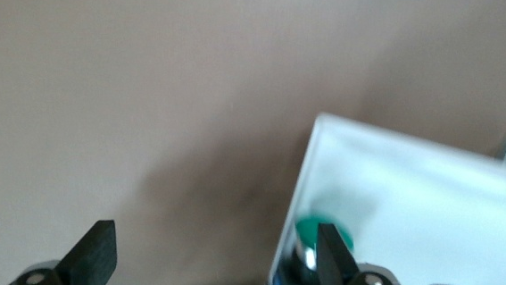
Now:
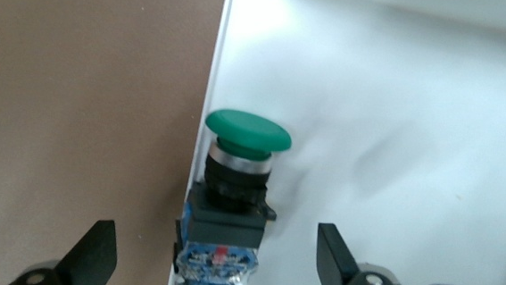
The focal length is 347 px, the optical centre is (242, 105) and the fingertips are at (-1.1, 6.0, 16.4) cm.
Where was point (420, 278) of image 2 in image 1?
out of view
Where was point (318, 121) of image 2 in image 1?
[369, 224]
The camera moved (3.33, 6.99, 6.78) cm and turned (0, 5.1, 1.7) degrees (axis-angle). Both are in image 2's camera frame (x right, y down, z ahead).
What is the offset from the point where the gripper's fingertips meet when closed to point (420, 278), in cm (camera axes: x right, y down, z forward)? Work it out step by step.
In image 1: out of view, so can't triangulate
Depth by eye ≈ 19.1 cm
Right of the camera ≈ 10.0 cm
Down from the camera ≈ 9.6 cm
Offset = (right, down, depth) - fingertips = (10.0, 9.6, 19.1) - (-1.1, 6.0, 16.4) = (11.1, 3.6, 2.7) cm
Would closing now pinch that exact spot? no
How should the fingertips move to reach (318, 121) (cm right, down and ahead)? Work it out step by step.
In image 1: (369, 224)
Lens distortion: small
Without the rotation = (369, 224) rotated by (0, -5.1, -1.7) degrees = (338, 217)
Shift in y = 217 - 121 = 96 px
Pixels from centre = 217 - 105 = 112 px
Depth = (focal length * move down - pixels from centre * move ahead) / shift = (347 * 6.99 - 112 * 6.78) / 96 = (2425.53 - 759.36) / 96 = 1666.17 / 96 = 17.4 cm
Right of the camera = (x - centre x) * depth / focal length = (318 - 242) * 17.4 / 347 = 3.8 cm
Down from the camera = (y - centre y) * depth / focal length = (121 - 105) * 17.4 / 347 = 0.8 cm
Offset = (right, down, depth) - fingertips = (3.8, 0.8, 17.4) - (-1.1, 6.0, 16.4) = (4.9, -5.2, 1.0) cm
Would closing now pinch that exact spot? no
